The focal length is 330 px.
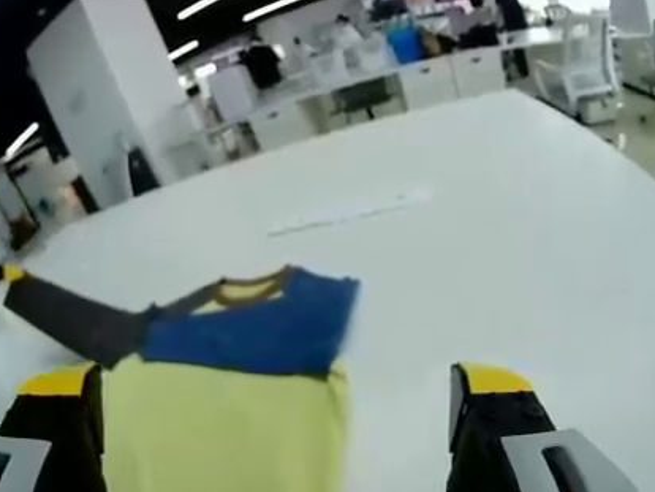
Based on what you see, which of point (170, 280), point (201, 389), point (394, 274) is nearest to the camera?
point (201, 389)

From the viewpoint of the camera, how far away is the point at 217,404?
332 millimetres

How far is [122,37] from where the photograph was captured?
229.3 cm

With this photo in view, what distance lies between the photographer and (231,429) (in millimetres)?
299

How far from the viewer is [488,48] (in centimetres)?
188.7

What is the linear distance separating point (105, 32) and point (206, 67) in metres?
5.068

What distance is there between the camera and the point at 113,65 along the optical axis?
2197mm

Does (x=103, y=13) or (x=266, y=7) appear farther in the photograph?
(x=266, y=7)

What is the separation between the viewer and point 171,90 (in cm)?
295.5

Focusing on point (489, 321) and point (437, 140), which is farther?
point (437, 140)

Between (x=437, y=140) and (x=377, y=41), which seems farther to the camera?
(x=377, y=41)

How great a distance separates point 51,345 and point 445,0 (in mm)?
5644

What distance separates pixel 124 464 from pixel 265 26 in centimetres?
890.5

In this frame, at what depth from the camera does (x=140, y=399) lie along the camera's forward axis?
0.356 meters

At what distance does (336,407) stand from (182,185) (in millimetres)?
1159

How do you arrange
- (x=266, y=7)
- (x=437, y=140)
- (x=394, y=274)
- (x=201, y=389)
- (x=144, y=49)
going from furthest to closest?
1. (x=266, y=7)
2. (x=144, y=49)
3. (x=437, y=140)
4. (x=394, y=274)
5. (x=201, y=389)

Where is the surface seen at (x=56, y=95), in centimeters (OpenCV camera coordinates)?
(-266.4, -149.5, 229.3)

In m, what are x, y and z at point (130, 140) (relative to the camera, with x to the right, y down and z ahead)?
(-1.753, -0.951, 2.544)

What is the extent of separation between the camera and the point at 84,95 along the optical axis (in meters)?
2.300

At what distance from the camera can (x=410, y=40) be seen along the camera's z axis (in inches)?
80.26

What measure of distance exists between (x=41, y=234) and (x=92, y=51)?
595.6 cm

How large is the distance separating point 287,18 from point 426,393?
8935 millimetres

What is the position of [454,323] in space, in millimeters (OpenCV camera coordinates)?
(138, 83, 336)
